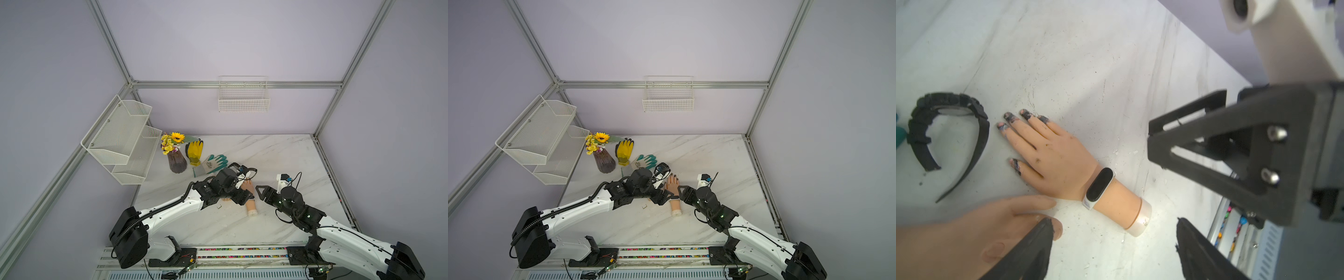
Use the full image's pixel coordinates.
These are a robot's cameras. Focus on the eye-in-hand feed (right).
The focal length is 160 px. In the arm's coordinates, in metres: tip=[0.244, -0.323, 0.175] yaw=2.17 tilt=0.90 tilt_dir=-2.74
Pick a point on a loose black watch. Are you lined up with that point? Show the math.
Loose black watch: pixel (945, 99)
Spot straight below the gripper: (1091, 216)
Gap right in the image ≈ -0.193 m
Gap up in the image ≈ 0.128 m
Image right, in the arm's axes = (cos(yaw), sin(yaw)) = (cos(2.17), sin(2.17)) = (-0.564, 0.826)
Image up, in the arm's axes = (-sin(yaw), cos(yaw)) = (-0.826, -0.564)
Move = gap right × image right + gap up × image up = -0.193 × (-0.564, 0.826) + 0.128 × (-0.826, -0.564) = (0.003, -0.232) m
Target = tip + move = (0.244, -0.323) + (0.003, -0.232) = (0.247, -0.555) m
Distance to move = √(0.003² + (-0.232)²) = 0.232 m
Lined up (within 0.02 m)? 0.232 ≥ 0.02, so no
